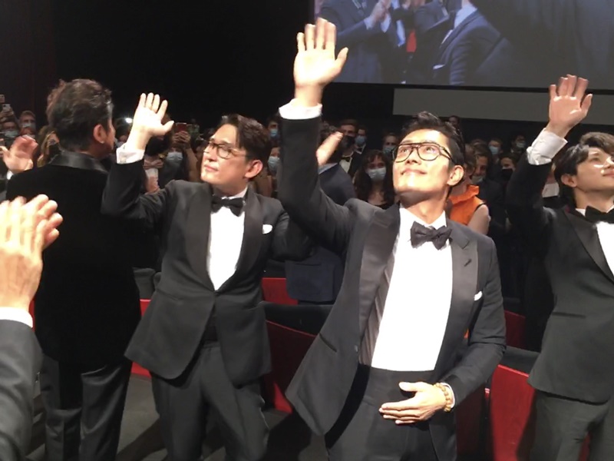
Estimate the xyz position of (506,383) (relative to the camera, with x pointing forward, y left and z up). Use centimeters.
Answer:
(264, -87, -67)

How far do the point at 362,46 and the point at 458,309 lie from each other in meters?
6.52

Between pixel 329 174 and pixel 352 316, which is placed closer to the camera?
pixel 352 316

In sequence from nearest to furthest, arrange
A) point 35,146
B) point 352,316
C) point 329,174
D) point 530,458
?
point 352,316, point 530,458, point 35,146, point 329,174

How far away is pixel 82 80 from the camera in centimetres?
216

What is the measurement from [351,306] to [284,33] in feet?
25.8

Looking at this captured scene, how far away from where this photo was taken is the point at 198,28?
29.9 feet

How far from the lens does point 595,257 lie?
1.89 m

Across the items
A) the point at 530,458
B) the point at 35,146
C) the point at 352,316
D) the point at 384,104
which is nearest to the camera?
the point at 352,316

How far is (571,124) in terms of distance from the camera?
1732 mm

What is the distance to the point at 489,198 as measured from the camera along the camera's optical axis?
454 cm

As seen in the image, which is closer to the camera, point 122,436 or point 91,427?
point 91,427

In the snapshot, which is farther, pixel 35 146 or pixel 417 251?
pixel 35 146

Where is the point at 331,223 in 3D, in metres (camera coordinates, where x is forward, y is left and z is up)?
(1.57, -0.06, 0.02)

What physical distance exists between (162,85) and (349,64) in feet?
10.4

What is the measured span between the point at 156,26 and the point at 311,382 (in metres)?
8.50

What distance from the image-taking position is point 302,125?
4.59 ft

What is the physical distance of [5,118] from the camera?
6020mm

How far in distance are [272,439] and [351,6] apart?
19.6 feet

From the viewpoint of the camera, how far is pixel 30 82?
342 inches

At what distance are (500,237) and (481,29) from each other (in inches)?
128

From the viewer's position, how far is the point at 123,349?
224 cm

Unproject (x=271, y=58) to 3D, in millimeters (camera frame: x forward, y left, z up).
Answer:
(8992, 529, 2552)
